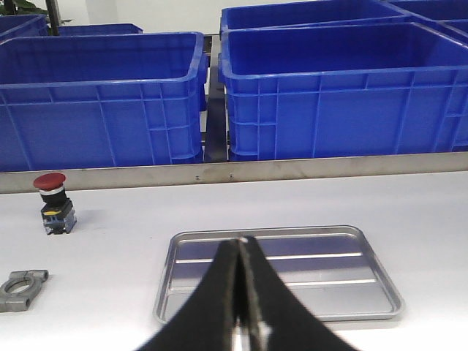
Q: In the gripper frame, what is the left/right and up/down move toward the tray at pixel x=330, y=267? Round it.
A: 10 centimeters to the right, then 17 centimeters down
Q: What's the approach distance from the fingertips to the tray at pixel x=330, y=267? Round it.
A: 24 centimeters
